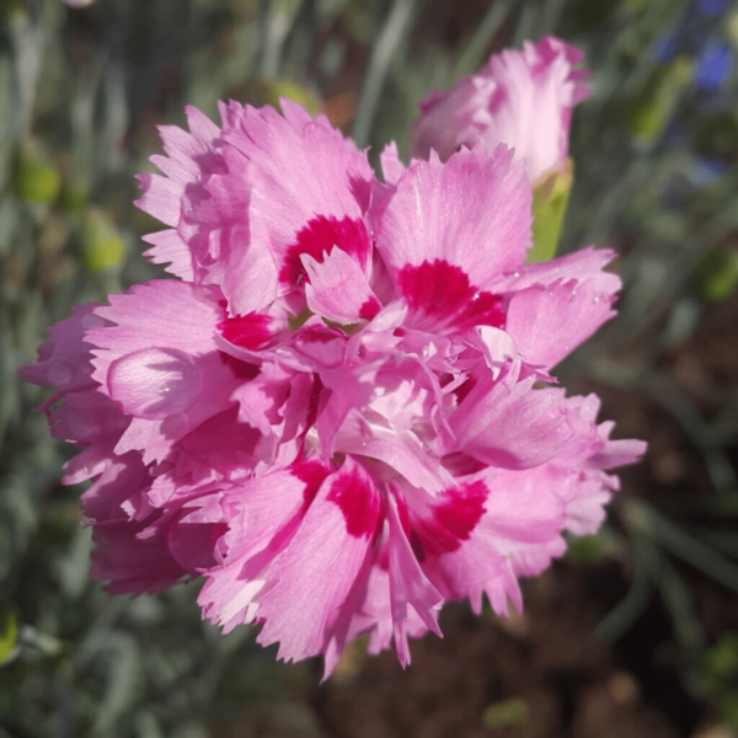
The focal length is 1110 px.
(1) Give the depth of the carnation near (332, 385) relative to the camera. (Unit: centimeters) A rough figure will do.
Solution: From where the picture was taken, the carnation near (332, 385) is about 8 centimeters away.
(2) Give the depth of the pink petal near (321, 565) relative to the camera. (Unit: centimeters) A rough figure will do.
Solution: From where the picture was taken, the pink petal near (321, 565) is about 9 centimeters away.
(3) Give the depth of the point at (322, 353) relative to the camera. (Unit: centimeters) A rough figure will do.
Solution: From where the picture was taken, the point at (322, 353) is about 9 centimeters away.
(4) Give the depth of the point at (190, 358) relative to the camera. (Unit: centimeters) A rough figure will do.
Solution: From where the picture was taken, the point at (190, 358) is about 8 centimeters away.
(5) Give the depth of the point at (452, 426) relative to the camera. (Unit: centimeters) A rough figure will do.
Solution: From where the picture was taken, the point at (452, 426) is about 9 centimeters away.
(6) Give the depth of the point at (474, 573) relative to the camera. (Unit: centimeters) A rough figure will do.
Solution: From where the picture was taken, the point at (474, 573) is about 9 centimeters away.
